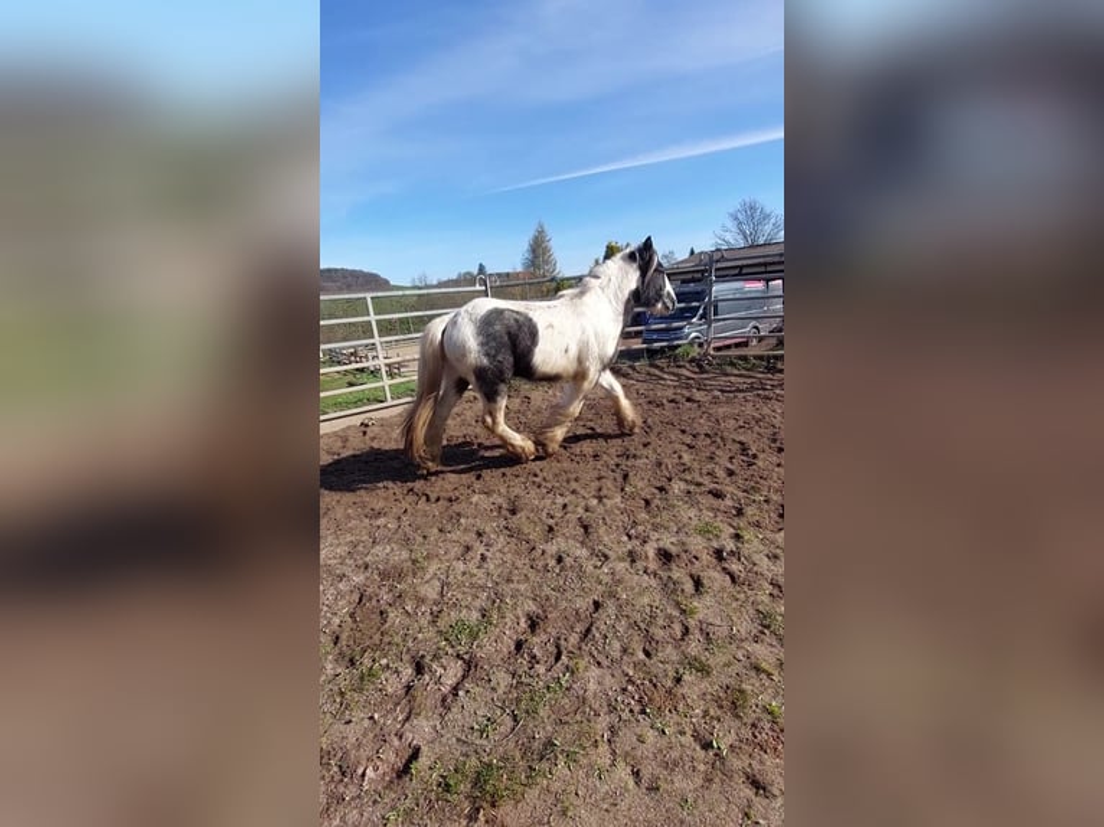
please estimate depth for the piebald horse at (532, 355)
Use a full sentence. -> The piebald horse at (532, 355) lies at roughly 413.2 centimeters from the camera.
